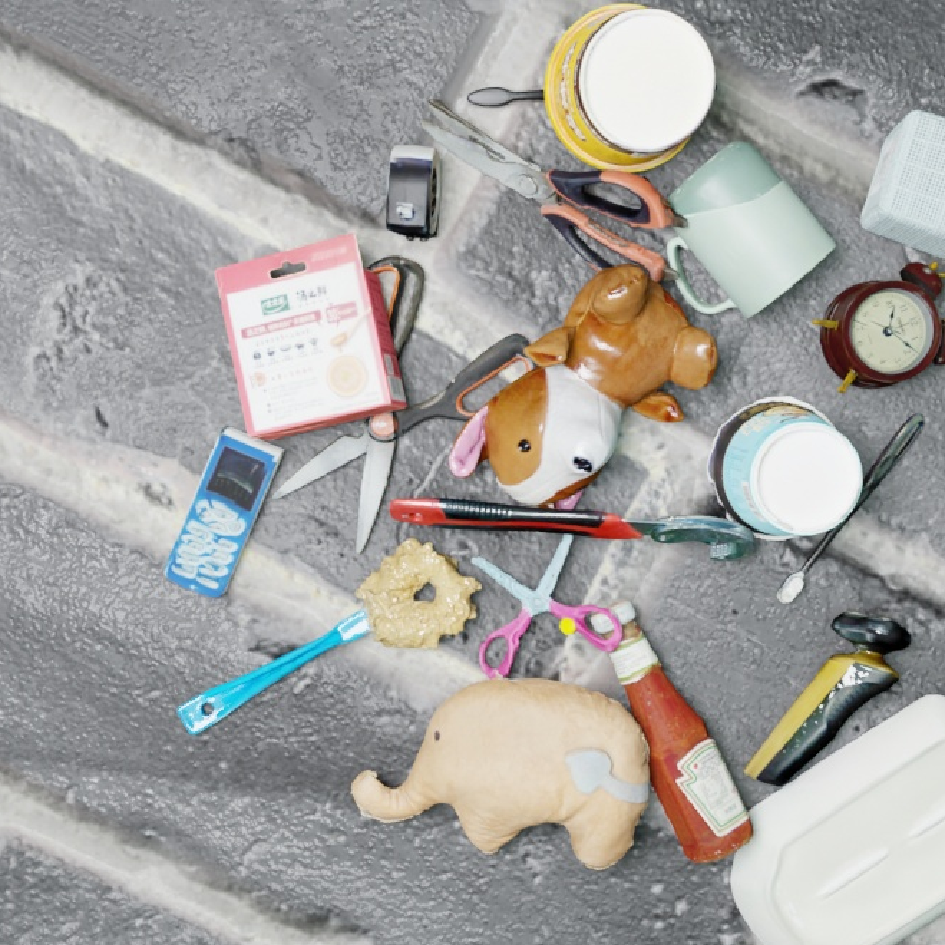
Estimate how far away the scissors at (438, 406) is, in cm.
99.7
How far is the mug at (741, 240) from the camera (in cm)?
97.1
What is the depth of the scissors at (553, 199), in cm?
96.3
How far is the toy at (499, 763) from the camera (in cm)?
99.4
